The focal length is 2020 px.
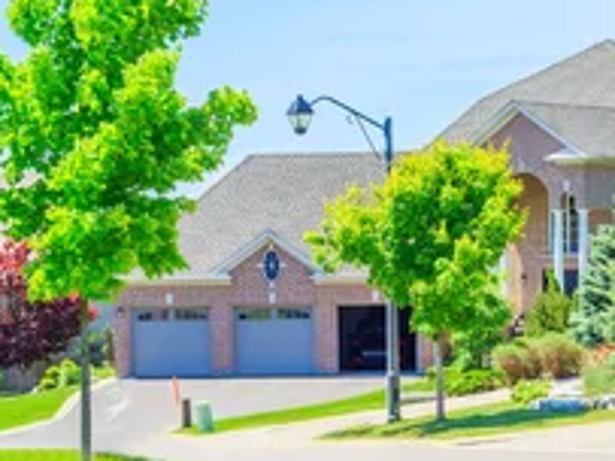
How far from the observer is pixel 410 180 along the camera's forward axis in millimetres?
42936

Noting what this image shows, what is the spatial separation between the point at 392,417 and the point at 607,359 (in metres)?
5.62

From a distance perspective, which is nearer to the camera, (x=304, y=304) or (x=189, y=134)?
(x=189, y=134)

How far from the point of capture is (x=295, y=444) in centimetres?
4196

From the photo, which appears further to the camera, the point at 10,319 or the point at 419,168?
the point at 10,319

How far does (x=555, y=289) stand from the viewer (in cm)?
5963

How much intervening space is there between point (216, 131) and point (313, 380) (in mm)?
33134

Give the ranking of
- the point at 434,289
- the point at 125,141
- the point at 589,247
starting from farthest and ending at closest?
the point at 589,247, the point at 434,289, the point at 125,141

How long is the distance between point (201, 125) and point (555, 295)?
29.4 m

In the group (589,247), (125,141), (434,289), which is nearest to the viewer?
(125,141)

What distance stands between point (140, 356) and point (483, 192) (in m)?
24.1

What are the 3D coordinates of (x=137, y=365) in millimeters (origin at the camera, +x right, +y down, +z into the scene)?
(-5451, 4326, 65210)

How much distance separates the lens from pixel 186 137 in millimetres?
29232

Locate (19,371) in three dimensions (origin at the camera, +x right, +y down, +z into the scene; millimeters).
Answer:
(-9526, 4654, 67222)

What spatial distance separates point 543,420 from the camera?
42.0 metres

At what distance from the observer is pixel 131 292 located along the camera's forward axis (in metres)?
65.1

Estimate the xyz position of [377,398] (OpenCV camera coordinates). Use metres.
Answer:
(1.85, 4.46, 53.85)

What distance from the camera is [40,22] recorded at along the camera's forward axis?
29142 millimetres

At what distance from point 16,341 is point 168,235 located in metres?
35.1

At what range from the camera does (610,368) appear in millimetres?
46055

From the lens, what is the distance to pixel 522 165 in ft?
200

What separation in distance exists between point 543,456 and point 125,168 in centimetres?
930

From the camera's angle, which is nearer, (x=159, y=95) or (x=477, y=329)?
(x=159, y=95)
